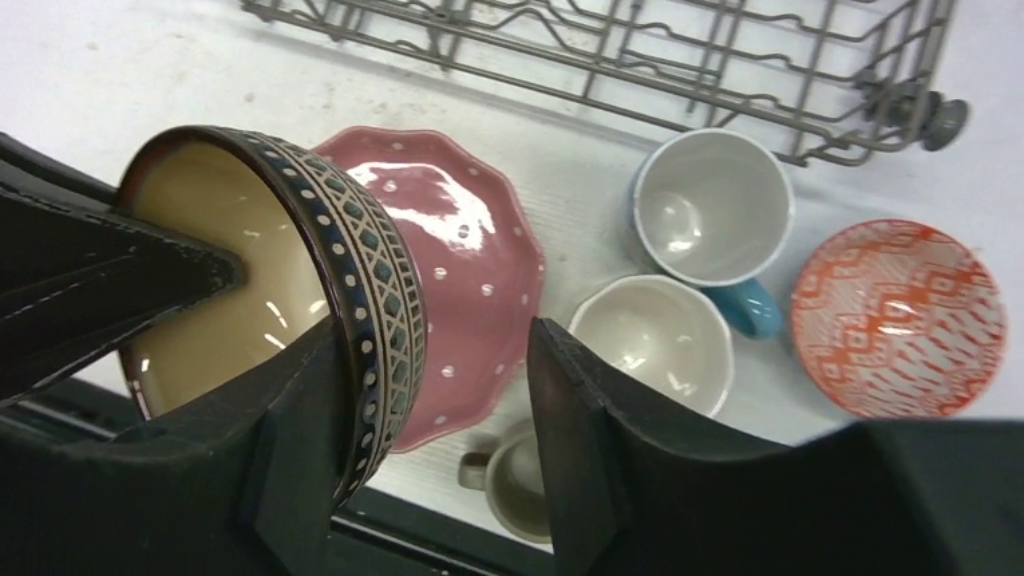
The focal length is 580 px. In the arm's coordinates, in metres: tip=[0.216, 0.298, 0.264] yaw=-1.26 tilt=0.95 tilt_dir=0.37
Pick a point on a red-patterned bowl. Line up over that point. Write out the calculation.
Red-patterned bowl: at (900, 328)
Going straight down, the gripper lands at: (440, 324)
Offset right in the image ≈ 0.270 m
Offset up in the image ≈ -0.014 m
Image right, in the arm's axes = (cos(yaw), sin(yaw)) = (cos(-1.26), sin(-1.26)) = (0.306, -0.952)
Image up, in the arm's axes = (-sin(yaw), cos(yaw)) = (0.952, 0.306)
Move = offset right × image right + offset up × image up = 0.270 × (0.306, -0.952) + (-0.014) × (0.952, 0.306) = (0.069, -0.261) m
New position = tip + move = (0.216, 0.298) + (0.069, -0.261) = (0.285, 0.037) m
Length of the move = √(0.069² + (-0.261)²) = 0.270 m
Already lined up (within 0.02 m)? 0.270 ≥ 0.02, so no
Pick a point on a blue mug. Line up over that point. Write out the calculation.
Blue mug: at (710, 193)
Going straight down, the gripper lands at: (440, 324)
Offset right in the image ≈ 0.138 m
Offset up in the image ≈ 0.067 m
Image right, in the arm's axes = (cos(yaw), sin(yaw)) = (cos(-1.26), sin(-1.26)) = (0.306, -0.952)
Image up, in the arm's axes = (-sin(yaw), cos(yaw)) = (0.952, 0.306)
Move = offset right × image right + offset up × image up = 0.138 × (0.306, -0.952) + 0.067 × (0.952, 0.306) = (0.106, -0.111) m
New position = tip + move = (0.216, 0.298) + (0.106, -0.111) = (0.322, 0.187) m
Length of the move = √(0.106² + (-0.111)²) = 0.153 m
Already lined up (within 0.02 m)? 0.153 ≥ 0.02, so no
